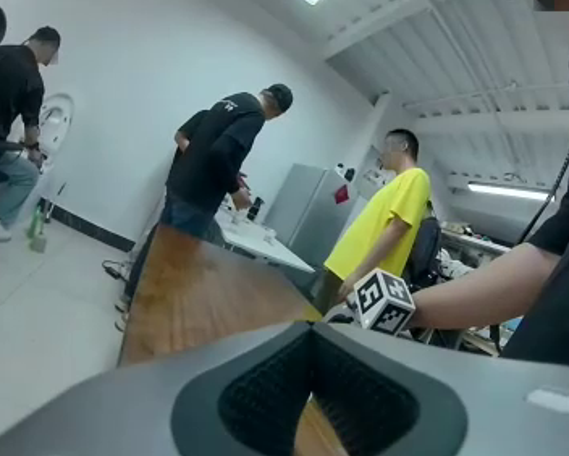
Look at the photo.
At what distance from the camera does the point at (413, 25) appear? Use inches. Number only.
58.7
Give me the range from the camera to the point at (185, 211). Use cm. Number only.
118.8
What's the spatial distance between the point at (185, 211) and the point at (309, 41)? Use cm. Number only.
233.9
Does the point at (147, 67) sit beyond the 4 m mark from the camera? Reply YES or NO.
NO
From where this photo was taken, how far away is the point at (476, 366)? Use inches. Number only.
2.5
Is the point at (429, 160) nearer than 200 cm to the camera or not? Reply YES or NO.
NO
